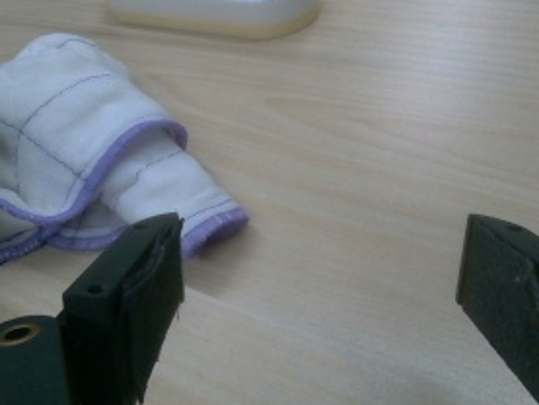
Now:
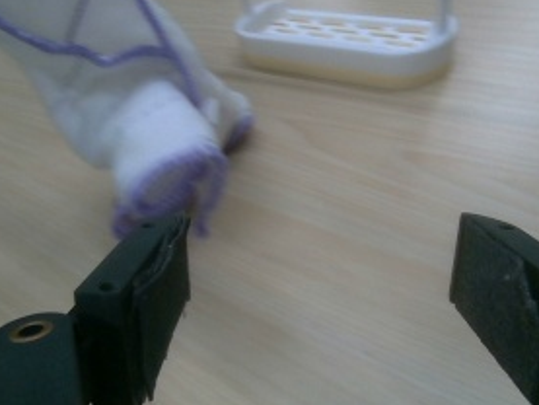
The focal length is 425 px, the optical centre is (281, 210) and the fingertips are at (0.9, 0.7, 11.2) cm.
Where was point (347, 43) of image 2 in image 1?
out of view
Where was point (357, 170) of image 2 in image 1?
[220, 120]
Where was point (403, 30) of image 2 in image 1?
out of view
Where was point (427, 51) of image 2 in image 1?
out of view
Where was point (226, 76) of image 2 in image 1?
[94, 34]
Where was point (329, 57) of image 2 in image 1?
[196, 8]
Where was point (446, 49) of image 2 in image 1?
out of view
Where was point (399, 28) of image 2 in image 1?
out of view
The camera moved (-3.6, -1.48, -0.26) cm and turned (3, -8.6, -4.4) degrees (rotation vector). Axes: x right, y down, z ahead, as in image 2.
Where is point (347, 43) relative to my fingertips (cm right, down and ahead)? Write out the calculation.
Match in image 1: out of view, so can't triangulate
Depth by eye: about 27.5 cm
Right of the camera = (x - centre x) * depth / focal length = (347 - 281) * 27.5 / 425 = 4.3 cm
Down from the camera = (y - centre y) * depth / focal length = (43 - 210) * 27.5 / 425 = -10.8 cm
From the fingertips = (right, down, depth) - fingertips = (4.3, -10.8, 27.5) - (0.9, 0.7, 11.2) = (3.4, -11.5, 16.3) cm
Between the fingers? no
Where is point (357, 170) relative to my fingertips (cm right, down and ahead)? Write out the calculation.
Match in image 1: (220, 120)
Lens distortion: small
Without the rotation = (220, 120) rotated by (-3, 8.6, 4.4) degrees = (291, 142)
Parallax in x = 291 - 357 = -66 px
Pixels from centre = 291 - 281 = 10 px
Depth = (focal length * move right - pixels from centre * move ahead) / parallax = (425 * (-3.6) - 10 * (-0.26)) / (-66) = (-1530 - (-2.6)) / (-66) = -1527.4 / (-66) = 23.1 cm
Right of the camera = (x - centre x) * depth / focal length = (357 - 281) * 23.1 / 425 = 4.1 cm
Down from the camera = (y - centre y) * depth / focal length = (170 - 210) * 23.1 / 425 = -2.2 cm
From the fingertips = (right, down, depth) - fingertips = (4.1, -2.2, 23.1) - (0.9, 0.7, 11.2) = (3.2, -2.9, 11.9) cm
Between the fingers? no
